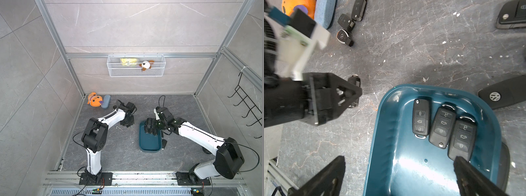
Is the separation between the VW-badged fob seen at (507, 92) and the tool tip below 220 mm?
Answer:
Yes.
